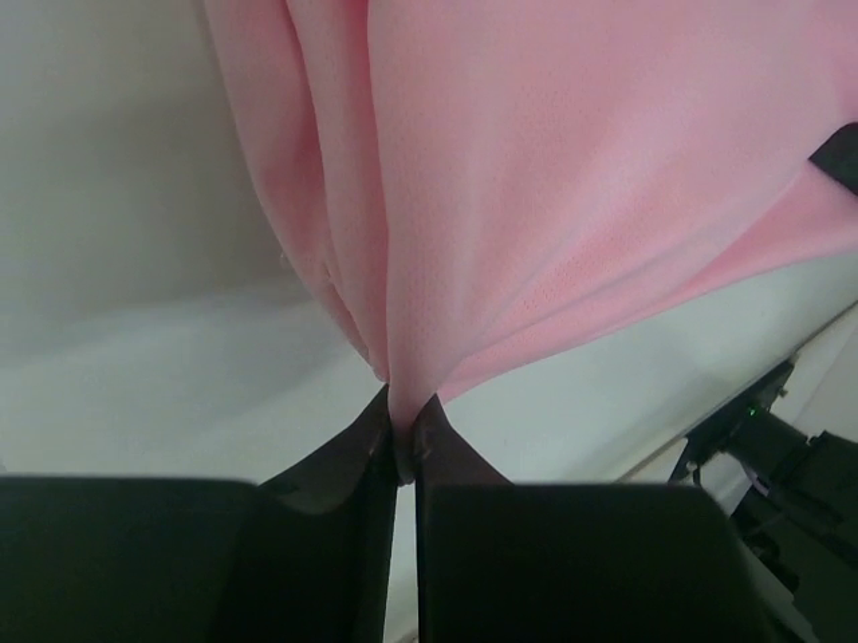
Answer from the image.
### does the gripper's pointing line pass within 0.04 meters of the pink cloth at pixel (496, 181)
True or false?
False.

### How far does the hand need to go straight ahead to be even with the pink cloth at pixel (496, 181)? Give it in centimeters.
2.4 centimeters in the pointing direction.

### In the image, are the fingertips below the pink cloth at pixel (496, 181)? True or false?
True.

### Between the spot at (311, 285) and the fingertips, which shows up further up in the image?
In the image, the spot at (311, 285) appears further up.

